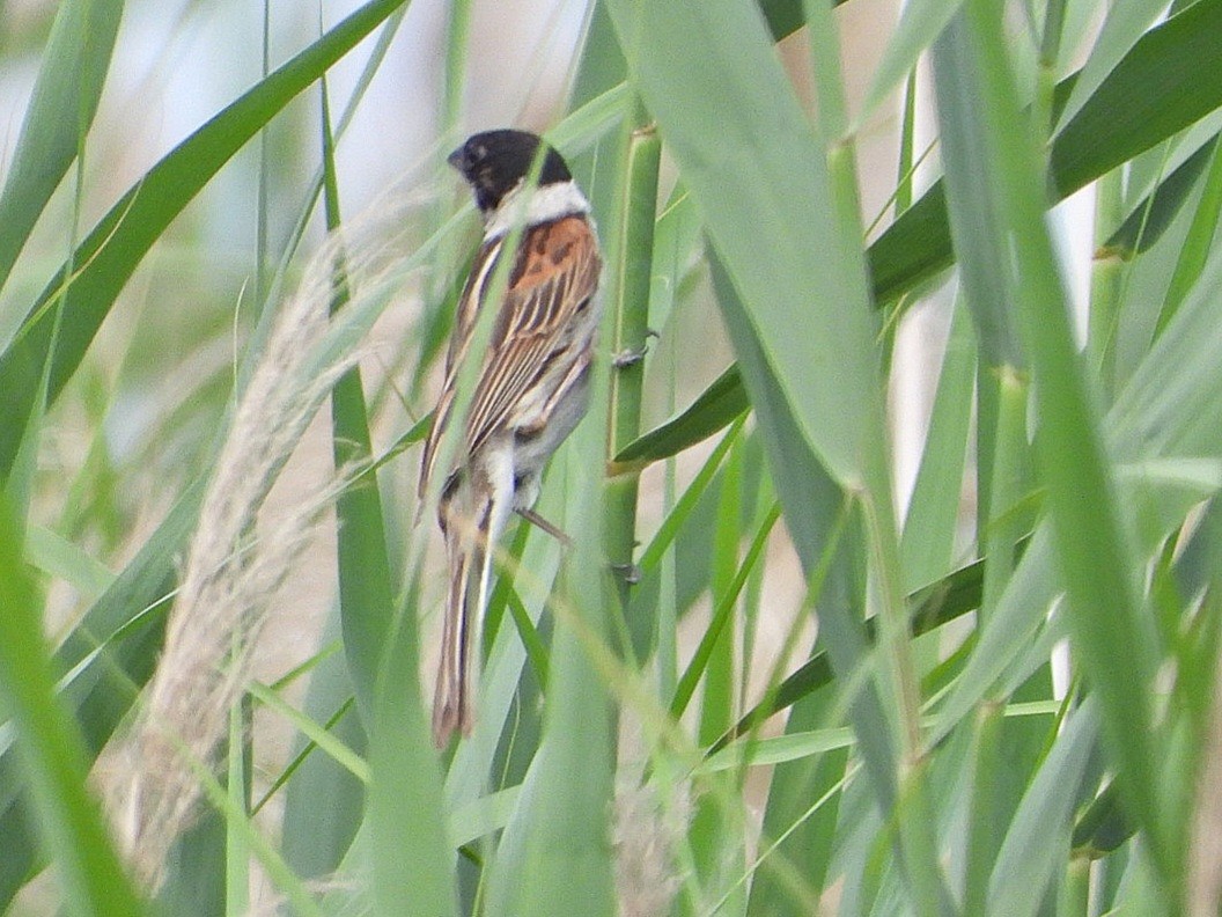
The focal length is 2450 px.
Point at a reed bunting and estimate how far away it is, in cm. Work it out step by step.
Location: (507, 380)
Endpoints: (439, 747), (546, 146)
Size in the image = sqrt((546 - 439)^2 + (747 - 146)^2) = 610 px
True size: about 13.5 cm
Depth = focal length * true size / size in the image = 2450 * 13.5 / 610 = 54.2 cm
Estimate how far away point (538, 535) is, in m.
0.496
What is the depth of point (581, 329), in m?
0.568
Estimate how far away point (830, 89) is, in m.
0.341
